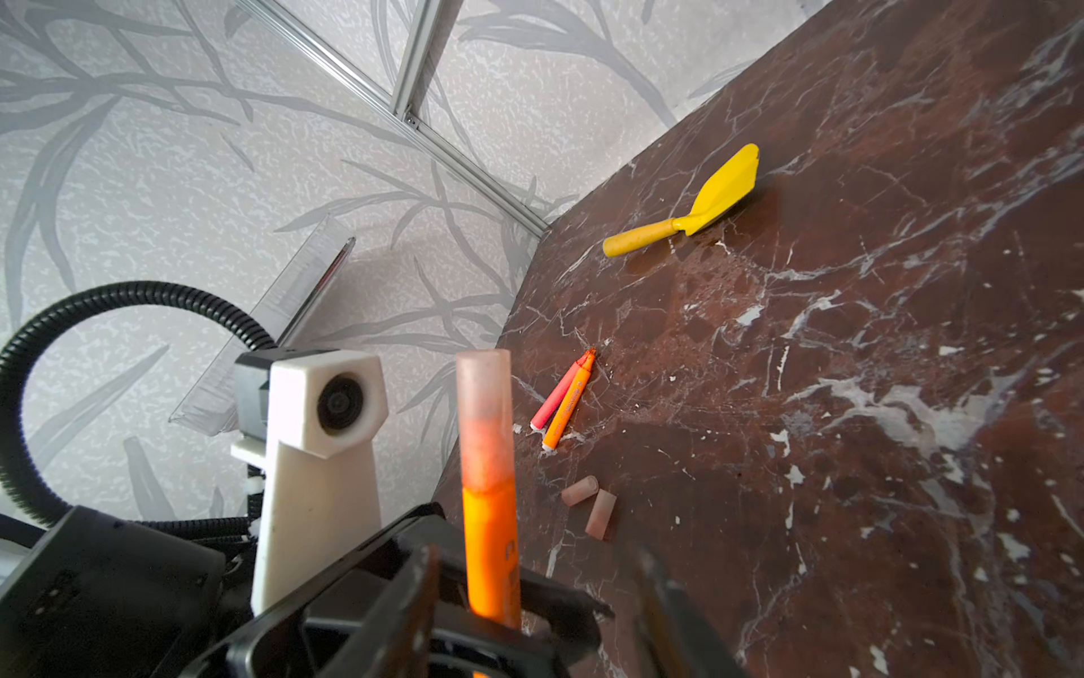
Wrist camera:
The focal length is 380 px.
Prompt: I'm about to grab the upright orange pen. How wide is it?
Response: Roughly 1.5 cm

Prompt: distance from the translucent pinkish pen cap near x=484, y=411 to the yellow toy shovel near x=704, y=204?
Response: Roughly 40.1 cm

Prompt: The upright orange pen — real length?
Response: Roughly 7.1 cm

